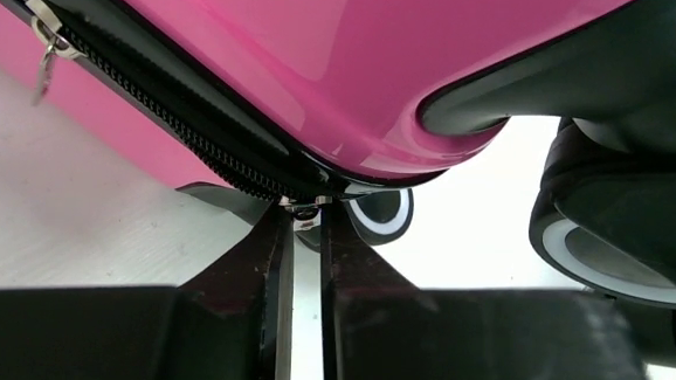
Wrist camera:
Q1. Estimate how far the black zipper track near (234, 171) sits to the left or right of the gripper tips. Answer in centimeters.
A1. Approximately 2.0 centimeters left.

